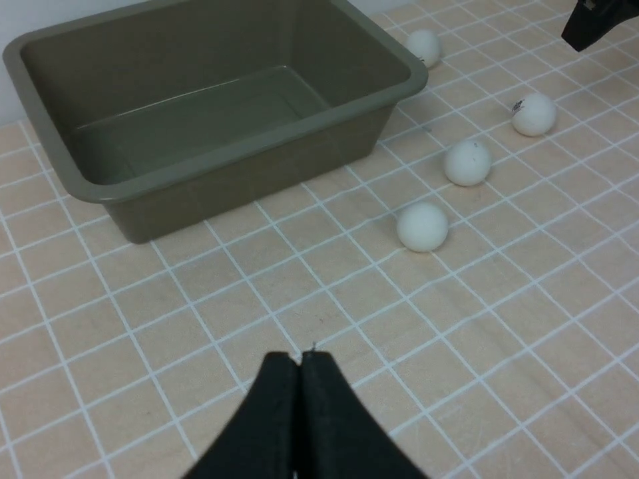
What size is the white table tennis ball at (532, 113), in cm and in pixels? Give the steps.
Physical span: about 4.1 cm
Edges: (521, 98), (546, 131)
Span in the image = sqrt((546 - 521)^2 + (131 - 98)^2) = 41 px
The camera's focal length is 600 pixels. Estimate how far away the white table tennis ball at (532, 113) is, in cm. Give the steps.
Depth = focal length * physical span / span in the image = 600 * 4.1 / 41 = 60.0 cm
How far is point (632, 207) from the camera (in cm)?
54.7
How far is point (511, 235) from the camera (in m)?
0.518
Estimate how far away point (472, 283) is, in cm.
48.1
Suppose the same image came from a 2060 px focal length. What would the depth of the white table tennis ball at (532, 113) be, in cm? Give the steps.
Depth = focal length * physical span / span in the image = 2060 * 4.1 / 41 = 206.0 cm
